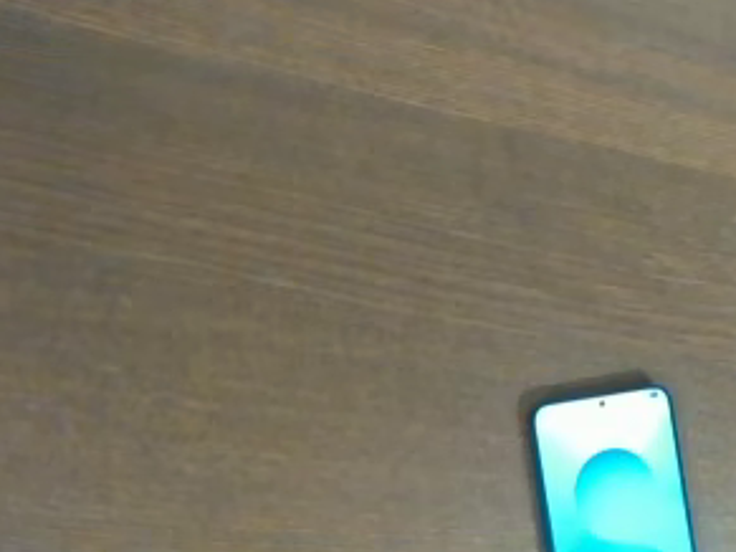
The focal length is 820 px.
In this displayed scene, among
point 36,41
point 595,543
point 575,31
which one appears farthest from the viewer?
point 575,31

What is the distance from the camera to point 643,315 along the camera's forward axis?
16.19 inches

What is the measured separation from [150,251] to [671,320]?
0.838 feet

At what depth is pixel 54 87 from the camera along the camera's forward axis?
40.4 centimetres

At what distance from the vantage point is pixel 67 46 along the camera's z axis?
0.41m

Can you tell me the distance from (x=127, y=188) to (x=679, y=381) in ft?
0.92

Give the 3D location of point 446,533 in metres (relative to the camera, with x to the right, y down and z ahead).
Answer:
(0.037, 0.121, 0.381)

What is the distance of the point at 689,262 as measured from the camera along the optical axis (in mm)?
420

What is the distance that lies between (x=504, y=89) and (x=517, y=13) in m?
0.04

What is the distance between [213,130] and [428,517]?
20.5 cm

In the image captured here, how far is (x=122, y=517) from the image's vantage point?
1.216 ft

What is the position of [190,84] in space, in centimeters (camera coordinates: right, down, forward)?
(-7.8, -8.7, 41.0)

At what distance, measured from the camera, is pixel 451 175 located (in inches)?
16.34

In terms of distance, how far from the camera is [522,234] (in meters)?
0.41

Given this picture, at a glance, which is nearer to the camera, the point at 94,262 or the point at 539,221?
the point at 94,262

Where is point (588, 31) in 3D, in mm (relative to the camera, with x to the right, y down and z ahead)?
(119, -132, 438)

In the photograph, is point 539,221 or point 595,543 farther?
point 539,221

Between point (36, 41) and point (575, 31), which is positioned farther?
point (575, 31)

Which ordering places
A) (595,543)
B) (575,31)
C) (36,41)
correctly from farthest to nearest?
(575,31) > (36,41) > (595,543)

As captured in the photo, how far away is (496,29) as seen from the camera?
43.3cm

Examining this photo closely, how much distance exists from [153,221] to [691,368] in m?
0.27

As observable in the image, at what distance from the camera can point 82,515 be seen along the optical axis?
369mm

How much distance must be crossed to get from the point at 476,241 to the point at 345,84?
0.325 ft
